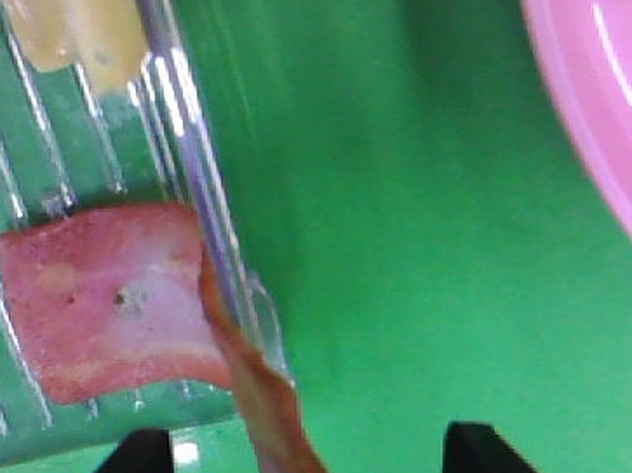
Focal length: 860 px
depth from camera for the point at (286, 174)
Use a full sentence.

Relative to the camera, the point at (286, 174) sits at a depth of 18.1 centimetres.

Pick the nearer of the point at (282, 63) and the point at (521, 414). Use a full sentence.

Of the point at (282, 63) and the point at (521, 414), nearest the camera position is the point at (282, 63).

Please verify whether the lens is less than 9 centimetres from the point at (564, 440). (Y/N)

N

